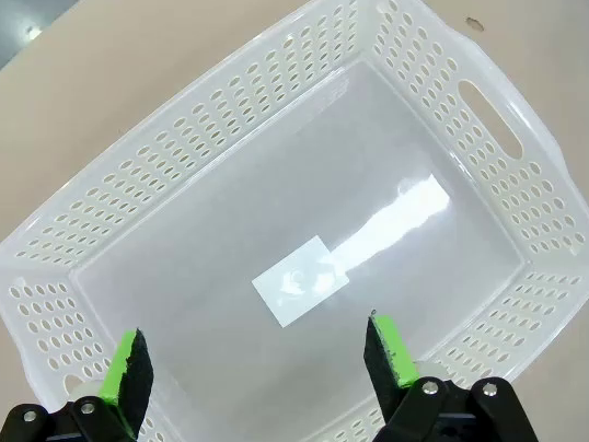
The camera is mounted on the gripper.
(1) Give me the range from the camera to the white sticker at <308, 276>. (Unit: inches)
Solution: 9.3 in.
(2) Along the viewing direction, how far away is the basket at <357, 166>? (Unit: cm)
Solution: 24.2 cm.
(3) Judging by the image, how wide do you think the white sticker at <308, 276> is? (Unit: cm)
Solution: 3.4 cm.
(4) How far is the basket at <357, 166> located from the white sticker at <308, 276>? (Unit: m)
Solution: 0.075 m.
